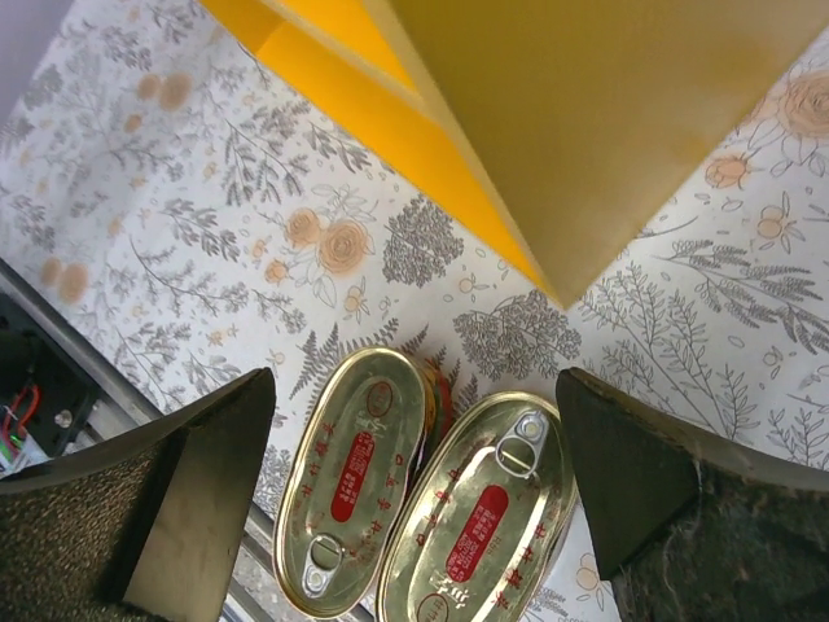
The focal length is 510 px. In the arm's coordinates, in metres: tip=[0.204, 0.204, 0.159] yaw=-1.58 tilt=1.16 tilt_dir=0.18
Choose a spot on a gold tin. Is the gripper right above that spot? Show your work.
Gold tin: pixel (487, 511)
Spot straight below the gripper: (508, 406)
Gap right in the picture ≈ -0.014 m
Gap up in the picture ≈ -0.049 m
Picture right, in the arm's axes = (cos(yaw), sin(yaw)) = (cos(-1.58), sin(-1.58)) = (-0.009, -1.000)
Picture up, in the arm's axes = (-sin(yaw), cos(yaw)) = (1.000, -0.009)
Move = gap right × picture right + gap up × picture up = -0.014 × (-0.009, -1.000) + (-0.049) × (1.000, -0.009) = (-0.049, 0.014) m
Goal = tip + move = (0.204, 0.204) + (-0.049, 0.014) = (0.155, 0.218) m
Length of the move = √((-0.049)² + 0.014²) = 0.051 m
Lined up (within 0.02 m)? 0.051 ≥ 0.02, so no
